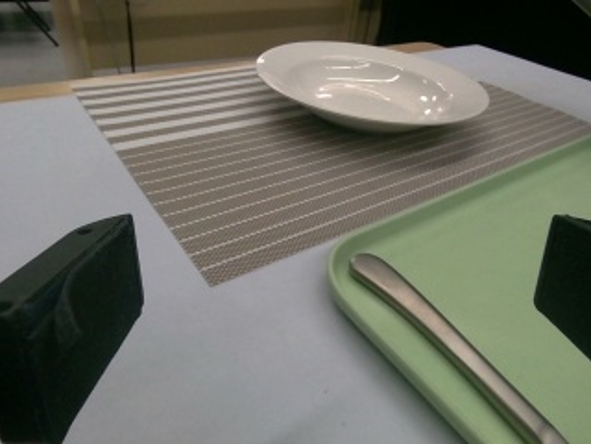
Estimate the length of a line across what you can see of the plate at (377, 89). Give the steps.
True span ≈ 19.7 cm
Edges: (257, 68), (483, 109)
Span in the image = √((483 − 257)² + (109 − 68)²) = 230 px
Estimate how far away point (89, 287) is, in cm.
7.0
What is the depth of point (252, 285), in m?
0.200
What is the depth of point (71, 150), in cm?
28.4
